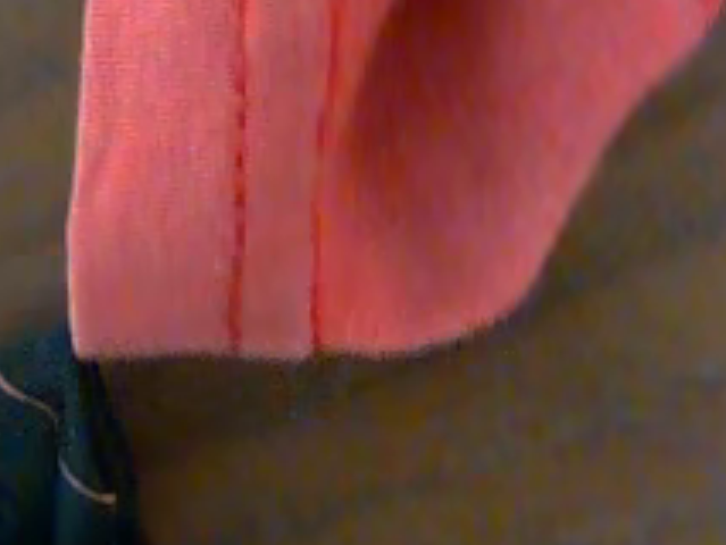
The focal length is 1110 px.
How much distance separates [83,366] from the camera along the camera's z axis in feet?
0.31

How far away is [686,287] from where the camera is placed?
0.304ft

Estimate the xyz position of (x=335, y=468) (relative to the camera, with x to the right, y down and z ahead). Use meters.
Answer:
(-0.003, 0.016, 0.096)

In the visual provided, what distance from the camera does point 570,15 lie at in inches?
3.24

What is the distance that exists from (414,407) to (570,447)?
1.2 cm

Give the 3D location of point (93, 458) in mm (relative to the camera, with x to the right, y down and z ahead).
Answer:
(-23, 16, 94)

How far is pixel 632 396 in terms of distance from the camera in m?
0.09

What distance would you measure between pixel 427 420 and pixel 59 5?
4.6cm

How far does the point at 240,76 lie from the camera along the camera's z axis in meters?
0.08

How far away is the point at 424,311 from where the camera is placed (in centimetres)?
8.6

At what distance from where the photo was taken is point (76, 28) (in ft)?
0.29

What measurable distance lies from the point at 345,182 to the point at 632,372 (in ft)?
0.09

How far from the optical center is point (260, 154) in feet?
0.26

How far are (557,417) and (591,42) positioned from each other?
30 millimetres

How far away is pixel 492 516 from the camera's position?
0.10 metres

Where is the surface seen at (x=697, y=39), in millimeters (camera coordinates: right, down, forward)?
(23, -17, 89)
